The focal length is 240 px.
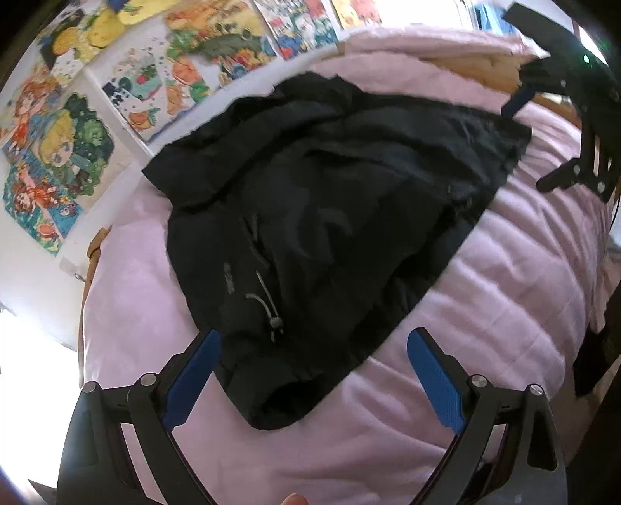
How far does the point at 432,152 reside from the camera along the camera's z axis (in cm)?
21.2

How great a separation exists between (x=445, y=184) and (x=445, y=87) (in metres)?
0.319

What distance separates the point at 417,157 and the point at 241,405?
0.274m

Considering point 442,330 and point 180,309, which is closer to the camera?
point 442,330

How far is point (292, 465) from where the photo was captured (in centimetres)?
13.8

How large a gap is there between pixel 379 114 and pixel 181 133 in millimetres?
608

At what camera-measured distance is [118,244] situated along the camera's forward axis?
1.129 feet

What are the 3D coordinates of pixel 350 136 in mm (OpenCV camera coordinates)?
(56, -177, 301)

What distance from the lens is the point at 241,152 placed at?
37.5 centimetres

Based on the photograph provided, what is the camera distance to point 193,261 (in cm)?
28.2

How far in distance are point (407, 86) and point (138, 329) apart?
62.7 centimetres

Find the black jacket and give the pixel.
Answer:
(318, 217)

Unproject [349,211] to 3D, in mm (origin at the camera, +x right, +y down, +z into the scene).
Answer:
(33, -42, 195)

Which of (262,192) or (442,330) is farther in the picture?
(262,192)

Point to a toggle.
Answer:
(276, 322)

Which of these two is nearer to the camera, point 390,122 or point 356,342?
point 356,342

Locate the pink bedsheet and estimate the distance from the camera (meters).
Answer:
(484, 310), 0.158 meters

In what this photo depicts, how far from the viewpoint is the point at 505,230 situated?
180 millimetres

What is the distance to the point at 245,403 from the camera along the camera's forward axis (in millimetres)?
138

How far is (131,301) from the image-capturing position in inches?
10.36
